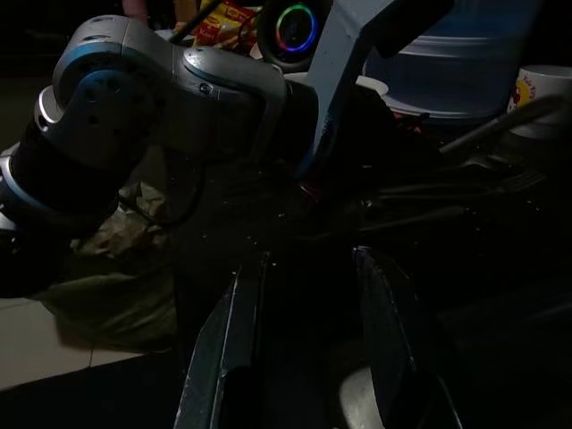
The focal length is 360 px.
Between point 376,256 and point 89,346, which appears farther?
point 89,346

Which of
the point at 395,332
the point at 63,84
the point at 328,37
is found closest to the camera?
the point at 395,332

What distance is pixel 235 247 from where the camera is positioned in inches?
11.23

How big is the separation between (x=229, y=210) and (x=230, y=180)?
58mm

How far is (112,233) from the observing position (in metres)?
0.97

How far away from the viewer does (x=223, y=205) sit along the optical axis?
1.113ft

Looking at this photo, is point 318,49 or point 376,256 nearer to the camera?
point 376,256

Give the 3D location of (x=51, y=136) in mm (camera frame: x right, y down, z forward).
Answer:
(-125, -38, 194)

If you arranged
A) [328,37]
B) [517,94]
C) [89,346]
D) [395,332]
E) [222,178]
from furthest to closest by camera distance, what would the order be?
1. [89,346]
2. [517,94]
3. [222,178]
4. [328,37]
5. [395,332]

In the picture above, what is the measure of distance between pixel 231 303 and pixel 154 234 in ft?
3.28

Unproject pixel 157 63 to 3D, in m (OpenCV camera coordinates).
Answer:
(-0.063, -0.072, 0.181)

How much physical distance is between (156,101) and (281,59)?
1.598 feet

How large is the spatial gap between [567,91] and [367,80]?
23.9 centimetres

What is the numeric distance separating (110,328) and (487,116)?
106.1 centimetres

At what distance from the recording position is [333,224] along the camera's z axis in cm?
30.6

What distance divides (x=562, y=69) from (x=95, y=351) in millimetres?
1266

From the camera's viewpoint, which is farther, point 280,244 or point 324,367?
point 280,244

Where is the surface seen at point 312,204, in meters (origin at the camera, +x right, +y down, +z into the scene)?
(0.026, -0.003, 0.331)

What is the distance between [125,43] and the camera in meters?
0.17

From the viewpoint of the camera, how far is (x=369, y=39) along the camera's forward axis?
19.4 cm

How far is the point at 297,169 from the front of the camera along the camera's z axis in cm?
23.6

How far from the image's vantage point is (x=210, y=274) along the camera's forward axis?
0.26m

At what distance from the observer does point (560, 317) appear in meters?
0.26
